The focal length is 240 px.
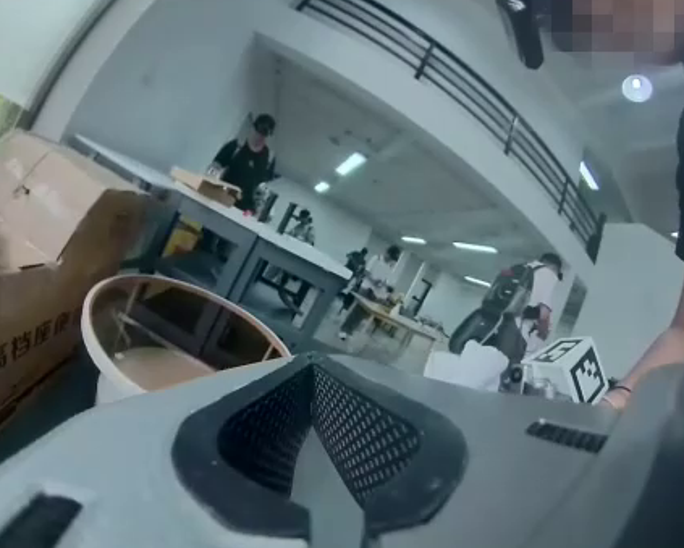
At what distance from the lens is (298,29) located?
1.639 meters

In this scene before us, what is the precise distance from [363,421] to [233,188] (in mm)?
963

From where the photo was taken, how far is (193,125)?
1690 millimetres

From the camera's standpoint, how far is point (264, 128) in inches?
66.49

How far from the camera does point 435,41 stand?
2158mm

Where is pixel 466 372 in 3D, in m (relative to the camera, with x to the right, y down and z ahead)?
(0.114, 0.091, 0.213)

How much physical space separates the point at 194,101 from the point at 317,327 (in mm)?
2026

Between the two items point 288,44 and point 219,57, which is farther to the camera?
point 288,44

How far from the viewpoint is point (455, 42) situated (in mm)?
2240

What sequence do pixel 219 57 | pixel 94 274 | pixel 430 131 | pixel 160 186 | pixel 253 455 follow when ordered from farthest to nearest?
pixel 430 131
pixel 219 57
pixel 160 186
pixel 94 274
pixel 253 455

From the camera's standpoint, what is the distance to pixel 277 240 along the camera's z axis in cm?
90.2

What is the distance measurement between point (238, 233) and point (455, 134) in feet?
8.259

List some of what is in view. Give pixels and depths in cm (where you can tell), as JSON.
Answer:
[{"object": "person", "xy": [251, 157], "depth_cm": 177.5}, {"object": "long table", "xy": [232, 225], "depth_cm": 87.1}, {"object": "marker cube", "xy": [571, 370]}, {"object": "round white tub", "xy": [126, 335]}, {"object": "railing", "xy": [458, 81], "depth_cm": 236.0}]

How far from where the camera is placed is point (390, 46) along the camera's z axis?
6.843 feet

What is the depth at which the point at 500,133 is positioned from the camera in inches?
104.54

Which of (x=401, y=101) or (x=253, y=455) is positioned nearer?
(x=253, y=455)

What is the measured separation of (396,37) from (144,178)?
310.5 centimetres

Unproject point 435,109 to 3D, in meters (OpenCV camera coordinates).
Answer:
(1.038, -1.664, 2.158)
